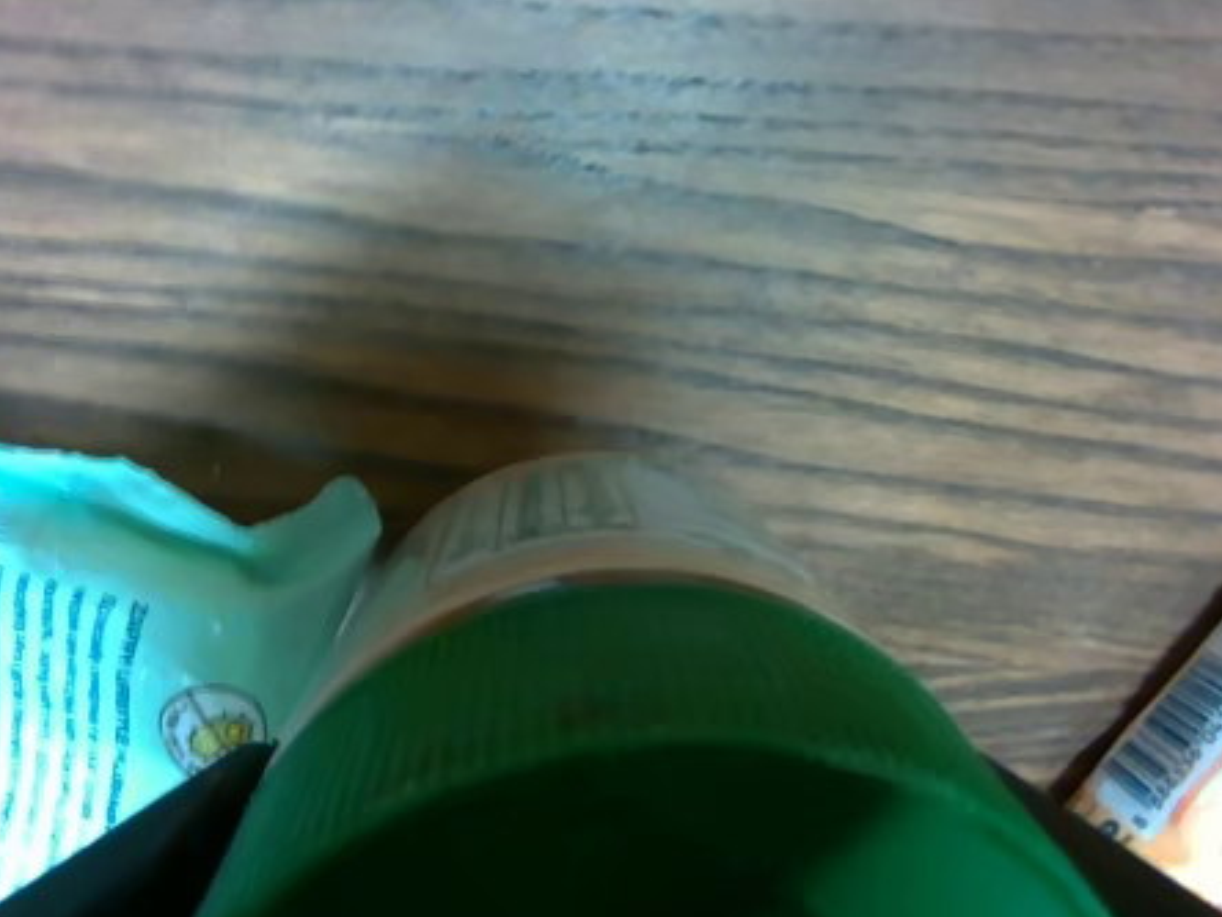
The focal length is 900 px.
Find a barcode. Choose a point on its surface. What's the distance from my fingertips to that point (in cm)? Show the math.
Where the fingertips would meet: at (617, 796), depth ≈ 9.5 cm
Barcode: at (1198, 706), depth ≈ 13.4 cm
Ahead = object depth − fingertip depth = 13.4 − 9.5 = 3.9 cm
Right of the fingertips ≈ 8.8 cm
Down from the fingertips ≈ 0.1 cm
Distance = √(ahead² + right² + down²) = √(3.9² + 8.8² + 0.1²) = 9.6 cm
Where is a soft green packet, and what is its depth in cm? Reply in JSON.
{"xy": [37, 634], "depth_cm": 10.0}
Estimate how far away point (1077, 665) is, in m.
0.144
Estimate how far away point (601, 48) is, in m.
0.120
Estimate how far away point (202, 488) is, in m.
0.124
